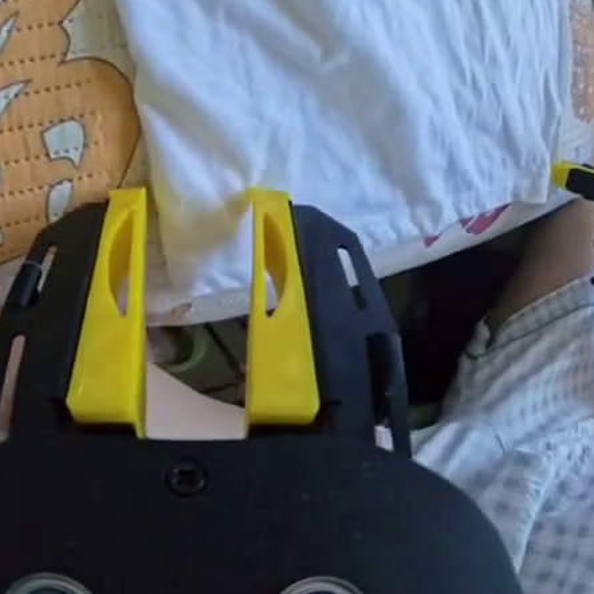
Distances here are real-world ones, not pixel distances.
Q1. Between the spot at (47, 65) and the spot at (288, 34), how far is it?
A1. 13.3 centimetres

Q2. Tell me how far into the scene the spot at (288, 34) sits, measured from the camera.
A2. 17.5 centimetres

Q3. Find the distance between the spot at (145, 475) and the spot at (130, 30).
A3. 17.8 centimetres

Q4. Where along the depth axis is the spot at (47, 65), counting from the camera?
A4. 12.4 centimetres

Q5. Judging by depth only, is the spot at (54, 46) nearer to the viewer than the spot at (145, 475)? (yes/no)
A5. No

Q6. please estimate depth for the spot at (73, 56)
A6. 12.9 centimetres

Q7. From where this photo was taken, how far away is the spot at (124, 70)?
A7. 14.5 centimetres

Q8. Find the distance between the spot at (130, 30) and the camera.
A8. 13.2 centimetres

